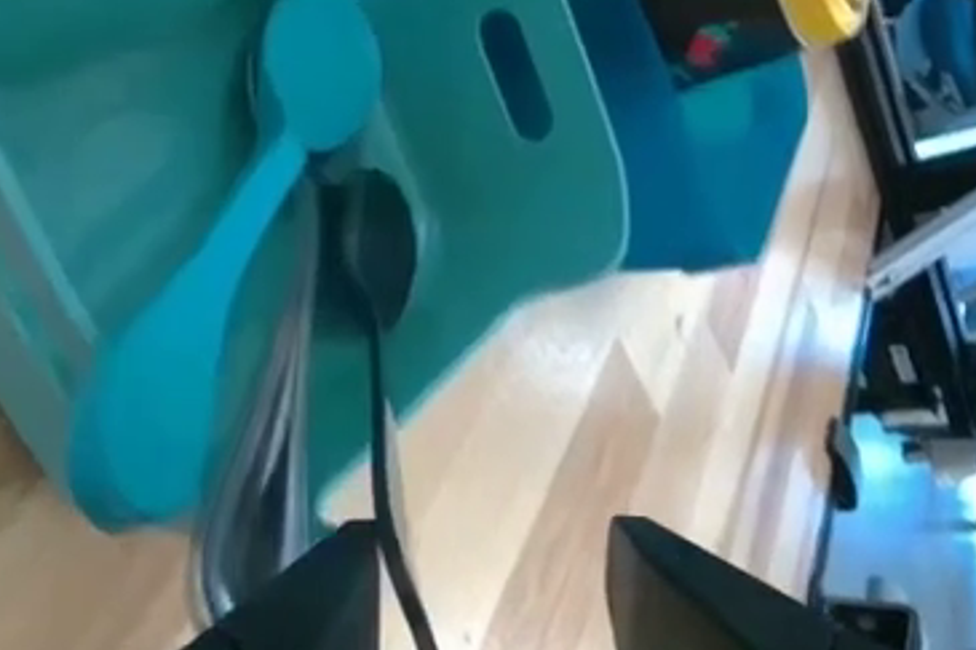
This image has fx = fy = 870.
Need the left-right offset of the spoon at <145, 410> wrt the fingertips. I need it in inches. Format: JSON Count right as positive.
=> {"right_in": -1.7}
